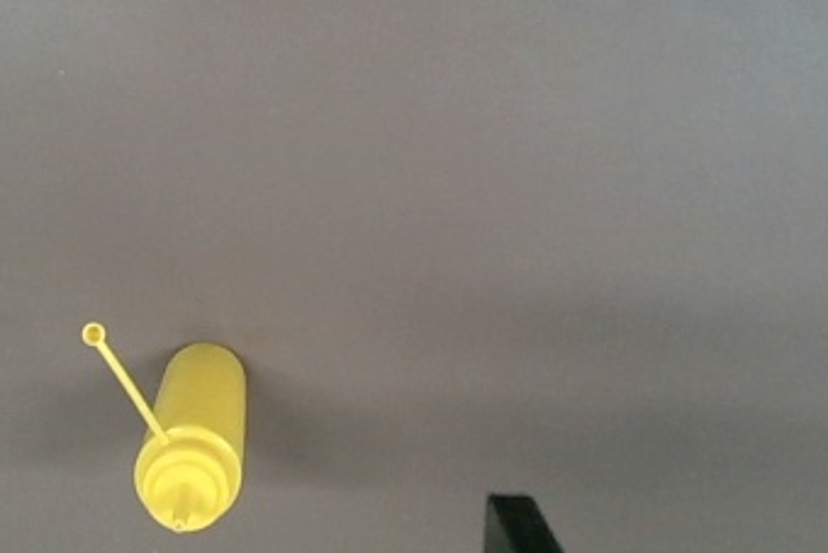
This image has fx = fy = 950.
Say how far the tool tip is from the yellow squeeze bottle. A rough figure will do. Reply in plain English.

Roughly 26 centimetres.

